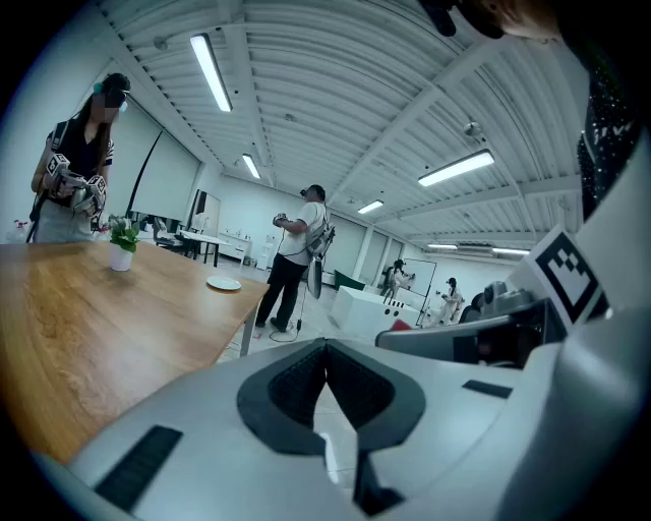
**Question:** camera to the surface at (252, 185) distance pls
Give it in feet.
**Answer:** 14.6

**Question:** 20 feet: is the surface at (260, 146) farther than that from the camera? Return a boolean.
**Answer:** False

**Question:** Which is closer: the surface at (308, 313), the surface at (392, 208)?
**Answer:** surface at (308, 313)

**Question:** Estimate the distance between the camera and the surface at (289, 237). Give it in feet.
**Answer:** 5.2

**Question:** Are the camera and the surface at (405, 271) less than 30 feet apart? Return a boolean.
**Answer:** True

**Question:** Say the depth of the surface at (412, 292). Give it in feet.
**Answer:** 12.8

